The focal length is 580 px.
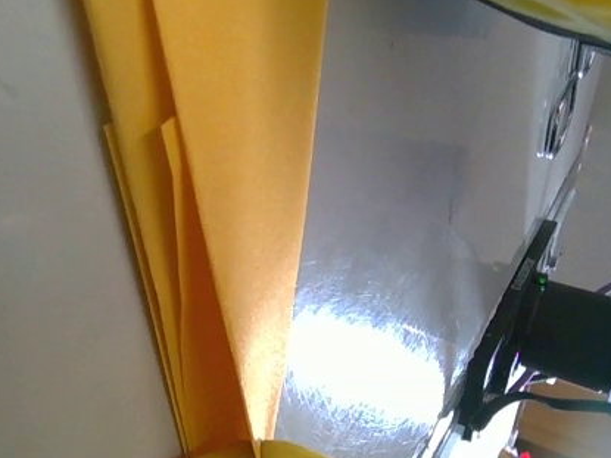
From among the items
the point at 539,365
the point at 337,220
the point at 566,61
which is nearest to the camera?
the point at 337,220

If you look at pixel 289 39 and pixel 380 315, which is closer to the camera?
pixel 289 39

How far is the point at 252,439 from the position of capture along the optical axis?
87mm

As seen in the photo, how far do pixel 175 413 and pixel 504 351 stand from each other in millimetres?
333

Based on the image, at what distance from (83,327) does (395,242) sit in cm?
10.1

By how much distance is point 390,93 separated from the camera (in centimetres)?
12.2

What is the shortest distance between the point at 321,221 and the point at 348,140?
0.016m

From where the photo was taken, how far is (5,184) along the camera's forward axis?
4.9cm

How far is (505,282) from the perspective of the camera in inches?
14.41

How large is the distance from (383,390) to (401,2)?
0.112 m

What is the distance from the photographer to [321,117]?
0.320 feet

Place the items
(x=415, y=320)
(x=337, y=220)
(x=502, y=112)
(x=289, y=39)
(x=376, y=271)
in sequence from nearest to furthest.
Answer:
(x=289, y=39) → (x=337, y=220) → (x=376, y=271) → (x=415, y=320) → (x=502, y=112)

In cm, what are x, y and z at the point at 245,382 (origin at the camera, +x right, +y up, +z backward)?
(-0.9, -2.2, -8.3)

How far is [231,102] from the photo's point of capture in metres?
0.068

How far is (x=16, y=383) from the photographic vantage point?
5.4 cm

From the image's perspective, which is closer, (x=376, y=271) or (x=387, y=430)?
(x=376, y=271)

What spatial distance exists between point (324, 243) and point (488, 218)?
0.161 meters

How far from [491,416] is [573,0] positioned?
1.025ft

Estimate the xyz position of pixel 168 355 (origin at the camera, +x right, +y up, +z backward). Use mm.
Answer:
(-18, -16, -72)

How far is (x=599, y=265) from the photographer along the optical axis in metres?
0.692

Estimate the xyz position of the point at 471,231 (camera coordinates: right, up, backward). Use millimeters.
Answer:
(65, -1, -234)

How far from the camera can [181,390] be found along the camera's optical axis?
0.077m

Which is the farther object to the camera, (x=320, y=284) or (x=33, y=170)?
(x=320, y=284)
